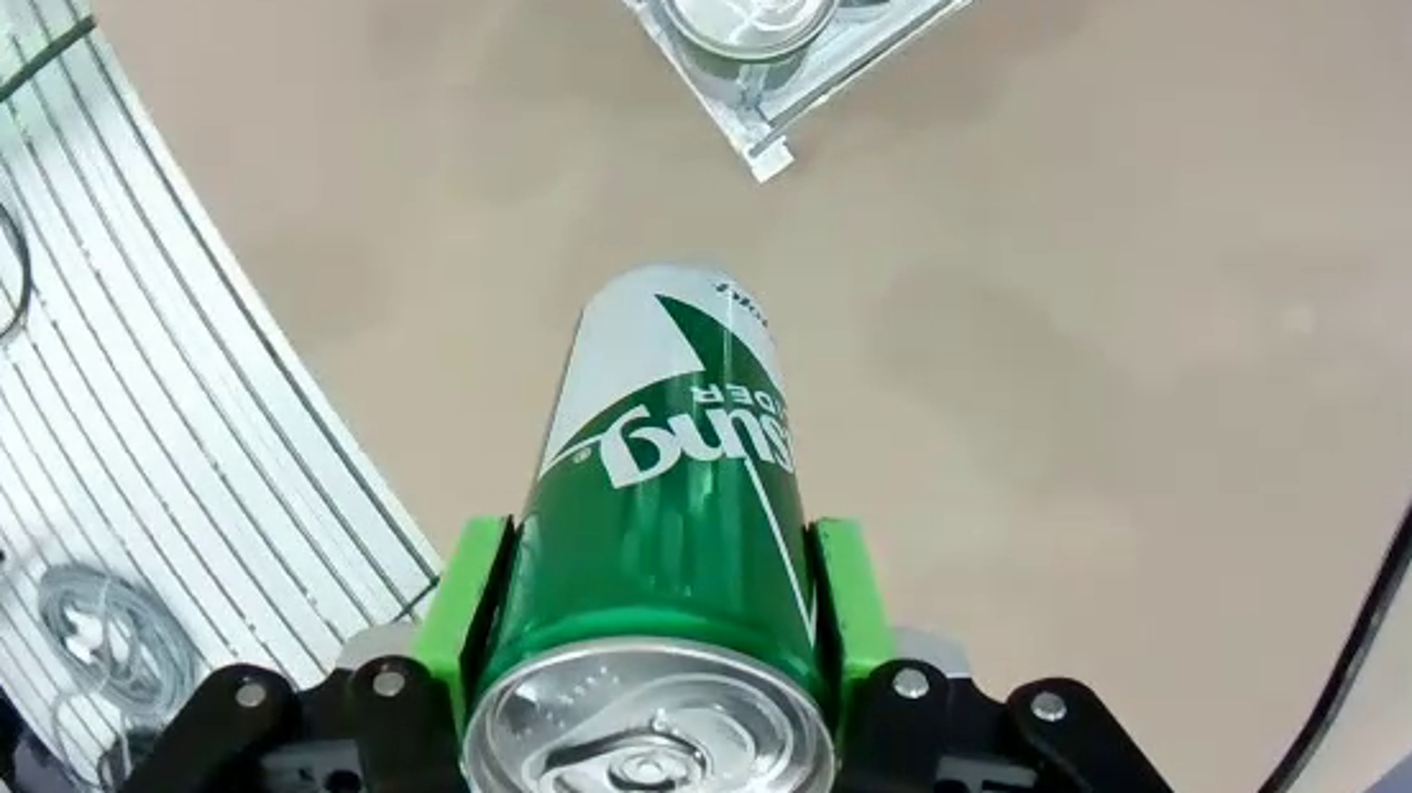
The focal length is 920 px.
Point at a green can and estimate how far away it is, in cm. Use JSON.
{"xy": [648, 735], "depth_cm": 10.4}
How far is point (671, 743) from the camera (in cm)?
10.4
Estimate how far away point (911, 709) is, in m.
0.095
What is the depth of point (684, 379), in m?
0.153
